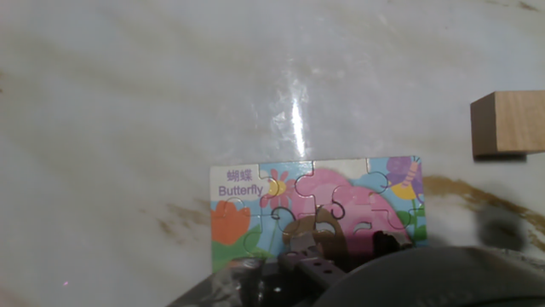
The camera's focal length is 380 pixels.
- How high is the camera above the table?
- 0.223m
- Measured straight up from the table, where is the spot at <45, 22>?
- 0.000m
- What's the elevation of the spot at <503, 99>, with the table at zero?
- 0.030m
